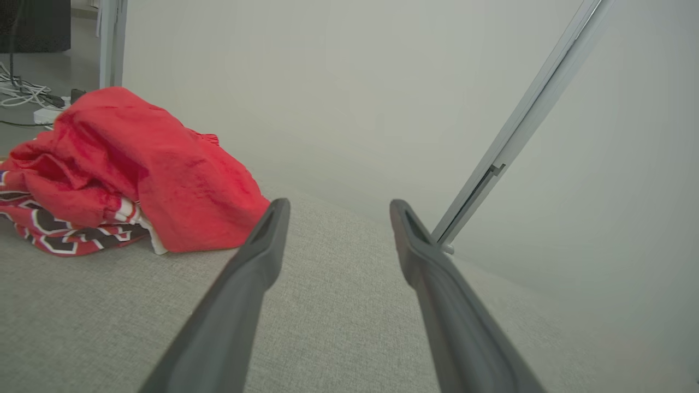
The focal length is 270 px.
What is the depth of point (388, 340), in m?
0.259
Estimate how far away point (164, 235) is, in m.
0.234
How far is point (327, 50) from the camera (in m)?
0.616
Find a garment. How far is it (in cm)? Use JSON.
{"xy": [136, 174], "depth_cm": 21.6}
